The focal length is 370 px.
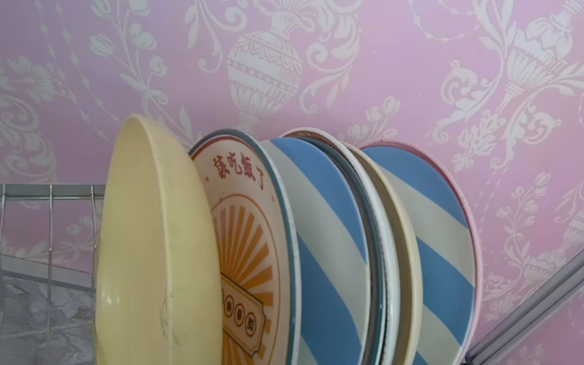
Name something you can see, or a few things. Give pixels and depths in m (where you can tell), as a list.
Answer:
- striped plate [329, 257]: 0.214 m
- pink plate [478, 267]: 0.225 m
- yellow plate [147, 268]
- sunburst plate [244, 268]: 0.237 m
- beige plate [407, 268]: 0.205 m

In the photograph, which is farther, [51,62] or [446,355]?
[51,62]

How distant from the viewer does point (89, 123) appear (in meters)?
0.51

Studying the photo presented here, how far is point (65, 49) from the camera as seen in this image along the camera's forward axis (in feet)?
1.50

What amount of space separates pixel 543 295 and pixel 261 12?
658 millimetres

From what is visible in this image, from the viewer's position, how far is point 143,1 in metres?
0.42

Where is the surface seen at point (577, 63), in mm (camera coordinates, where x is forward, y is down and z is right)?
(381, -136, 345)

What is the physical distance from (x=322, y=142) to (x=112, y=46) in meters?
0.30

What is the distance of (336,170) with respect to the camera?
22.3cm

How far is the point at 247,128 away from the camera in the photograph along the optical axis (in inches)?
19.16

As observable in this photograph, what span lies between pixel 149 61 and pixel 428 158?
12.95 inches

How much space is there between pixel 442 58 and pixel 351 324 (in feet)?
1.08

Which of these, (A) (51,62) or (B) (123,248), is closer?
(B) (123,248)

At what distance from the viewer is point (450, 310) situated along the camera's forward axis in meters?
0.24

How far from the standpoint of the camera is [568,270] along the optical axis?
0.57 meters

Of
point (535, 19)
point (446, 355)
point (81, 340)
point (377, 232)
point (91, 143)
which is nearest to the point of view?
point (377, 232)

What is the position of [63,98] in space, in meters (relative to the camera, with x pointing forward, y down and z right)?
(0.491, -0.089, -0.244)

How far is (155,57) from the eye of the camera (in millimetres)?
449
